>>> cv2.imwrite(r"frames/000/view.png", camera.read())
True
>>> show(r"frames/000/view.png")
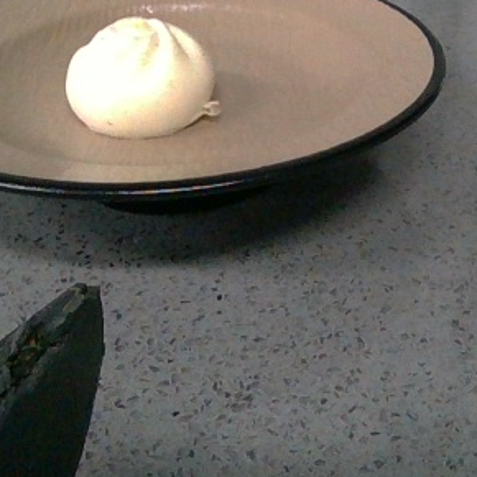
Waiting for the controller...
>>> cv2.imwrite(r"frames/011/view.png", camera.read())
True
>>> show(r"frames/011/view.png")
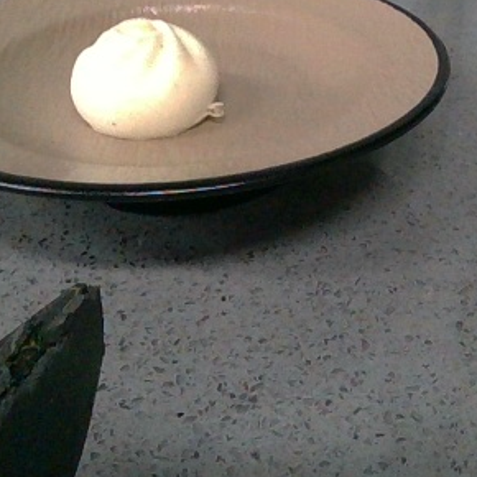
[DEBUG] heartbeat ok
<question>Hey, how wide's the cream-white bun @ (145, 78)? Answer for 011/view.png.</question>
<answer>Just about 0.057 meters.</answer>
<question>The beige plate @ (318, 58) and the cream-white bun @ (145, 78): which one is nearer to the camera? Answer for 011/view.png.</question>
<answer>The cream-white bun sits closer.</answer>
